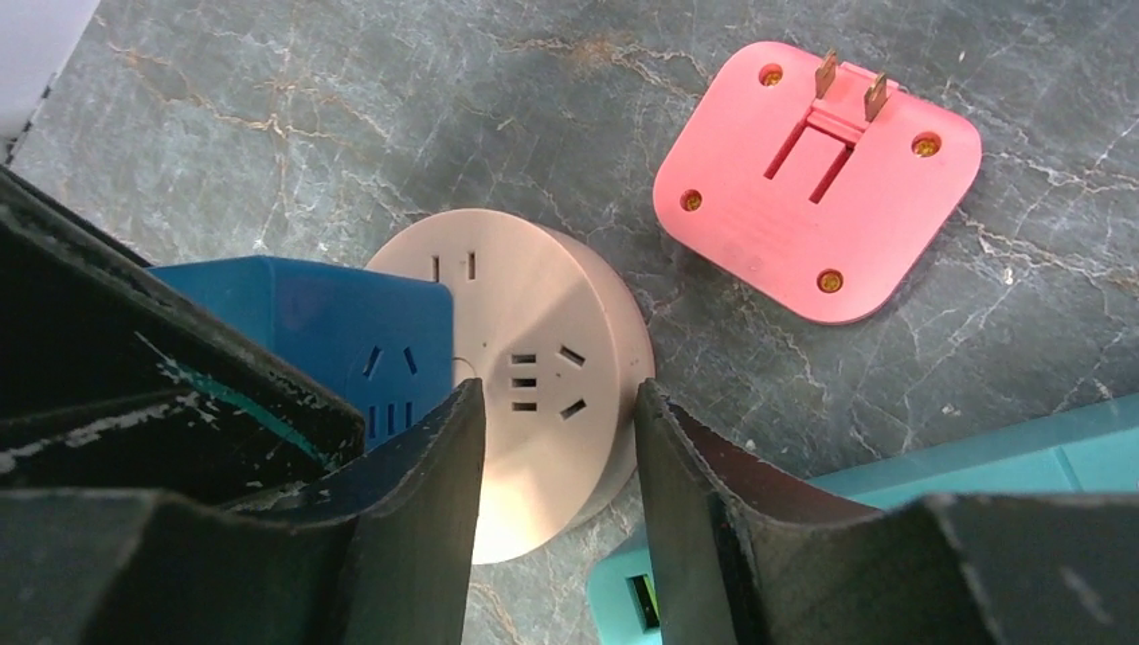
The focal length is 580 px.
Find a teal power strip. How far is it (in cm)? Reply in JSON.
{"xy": [1061, 453], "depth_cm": 10.4}
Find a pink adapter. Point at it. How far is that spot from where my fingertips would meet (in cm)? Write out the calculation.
Where the fingertips would meet: at (560, 389), depth ≈ 15.0 cm
Pink adapter: at (817, 175), depth ≈ 13.7 cm
Ahead = object depth - fingertip depth = 13.7 - 15.0 = -1.3 cm
Right of the fingertips ≈ 6.1 cm
Down from the fingertips ≈ -5.2 cm
Total distance = √(ahead² + right² + down²) = √((-1.3)² + 6.1² + (-5.2)²) = 8.1 cm
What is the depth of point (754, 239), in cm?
14.3
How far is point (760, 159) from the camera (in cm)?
14.3
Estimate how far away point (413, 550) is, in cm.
7.9
